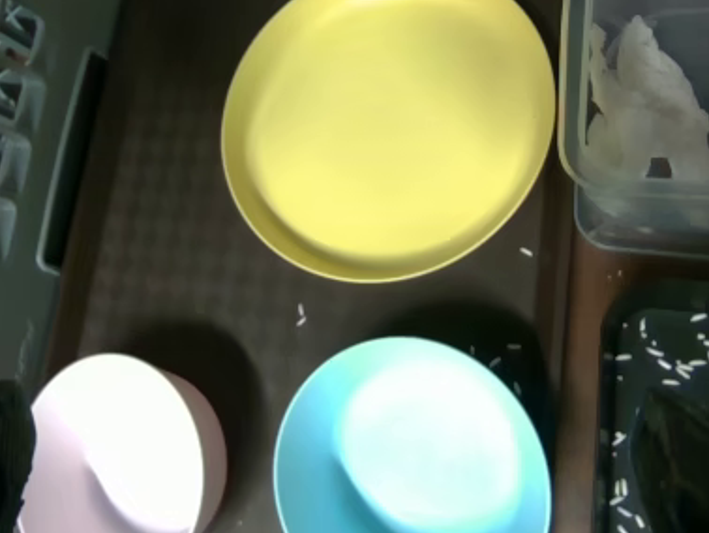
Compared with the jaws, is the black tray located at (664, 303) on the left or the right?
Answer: right
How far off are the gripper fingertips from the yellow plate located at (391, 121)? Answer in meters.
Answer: 0.268
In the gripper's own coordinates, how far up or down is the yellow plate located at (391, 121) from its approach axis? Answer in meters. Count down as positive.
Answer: 0.024
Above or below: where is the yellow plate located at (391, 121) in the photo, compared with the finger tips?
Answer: above
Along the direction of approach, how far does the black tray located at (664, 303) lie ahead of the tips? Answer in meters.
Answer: 0.164
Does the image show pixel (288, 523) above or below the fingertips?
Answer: below
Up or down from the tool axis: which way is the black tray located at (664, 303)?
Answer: down
